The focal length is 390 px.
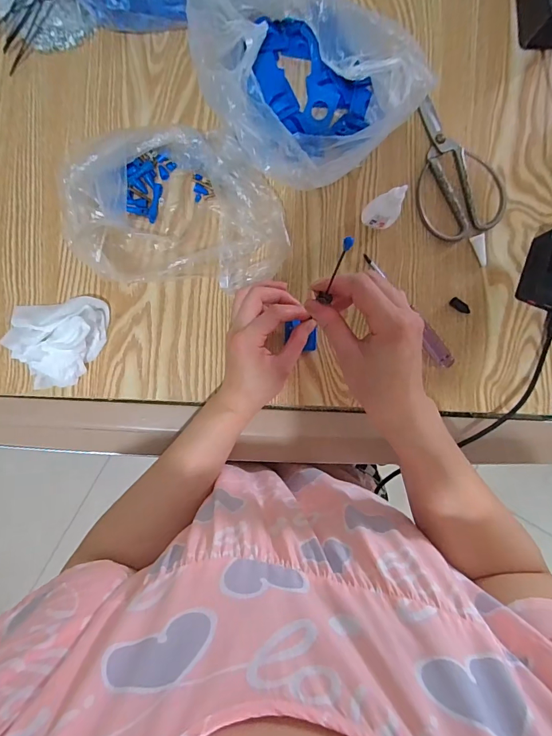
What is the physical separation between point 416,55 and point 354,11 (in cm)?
6.8

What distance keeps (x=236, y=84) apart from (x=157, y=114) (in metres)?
0.11

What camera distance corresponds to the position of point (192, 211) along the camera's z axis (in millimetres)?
436

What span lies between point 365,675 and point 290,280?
1.156 ft

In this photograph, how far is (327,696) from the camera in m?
0.20

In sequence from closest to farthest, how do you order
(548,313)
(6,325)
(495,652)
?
(495,652), (6,325), (548,313)

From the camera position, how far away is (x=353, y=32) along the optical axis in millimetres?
377

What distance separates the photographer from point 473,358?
461mm

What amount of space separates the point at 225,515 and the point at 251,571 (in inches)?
2.54

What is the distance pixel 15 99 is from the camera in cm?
42.3

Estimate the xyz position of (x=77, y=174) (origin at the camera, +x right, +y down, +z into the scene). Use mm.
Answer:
(-181, -174, 352)

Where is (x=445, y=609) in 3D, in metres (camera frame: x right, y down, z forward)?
(0.106, 0.154, 0.253)

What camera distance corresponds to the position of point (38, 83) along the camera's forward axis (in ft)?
1.40

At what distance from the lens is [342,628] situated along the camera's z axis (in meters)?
0.24

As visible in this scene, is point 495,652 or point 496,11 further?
point 496,11

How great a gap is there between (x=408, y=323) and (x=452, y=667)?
0.676 feet

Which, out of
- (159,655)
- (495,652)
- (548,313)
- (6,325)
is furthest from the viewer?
(548,313)

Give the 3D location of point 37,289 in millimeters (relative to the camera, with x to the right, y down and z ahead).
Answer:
(-258, -84, 413)

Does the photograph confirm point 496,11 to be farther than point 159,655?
Yes

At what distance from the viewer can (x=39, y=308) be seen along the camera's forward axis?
0.40 meters

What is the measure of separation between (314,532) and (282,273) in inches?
10.60

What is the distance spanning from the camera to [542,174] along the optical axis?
0.48 meters

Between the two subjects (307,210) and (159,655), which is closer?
(159,655)
